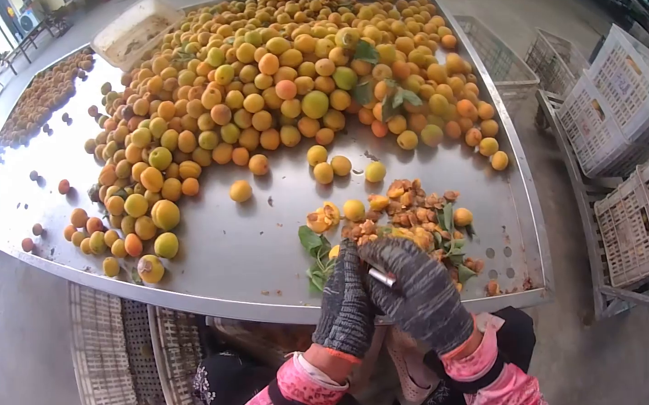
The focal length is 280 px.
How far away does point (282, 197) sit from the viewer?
0.512 meters

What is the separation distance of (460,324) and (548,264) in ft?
0.926

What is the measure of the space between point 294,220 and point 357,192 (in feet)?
0.423

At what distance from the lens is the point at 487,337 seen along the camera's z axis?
237mm

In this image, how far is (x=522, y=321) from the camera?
12.06 inches

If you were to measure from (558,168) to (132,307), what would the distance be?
5.420 ft

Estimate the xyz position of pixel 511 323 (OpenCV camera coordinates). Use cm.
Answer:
(26.6, 17.3, 30.6)

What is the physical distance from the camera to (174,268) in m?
0.450

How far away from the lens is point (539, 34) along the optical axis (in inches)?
37.15

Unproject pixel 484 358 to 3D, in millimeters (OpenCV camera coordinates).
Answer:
(168, 163, 225)

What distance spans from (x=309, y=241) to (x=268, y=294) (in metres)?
0.106

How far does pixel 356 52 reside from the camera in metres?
0.486

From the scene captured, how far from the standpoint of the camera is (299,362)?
25.8cm

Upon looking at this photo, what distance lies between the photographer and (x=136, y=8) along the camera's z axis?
26.49 inches

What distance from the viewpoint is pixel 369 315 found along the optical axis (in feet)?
0.876

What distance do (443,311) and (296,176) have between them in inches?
15.18

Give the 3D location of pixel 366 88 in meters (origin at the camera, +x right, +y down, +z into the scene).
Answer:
(0.080, -0.216, 0.498)
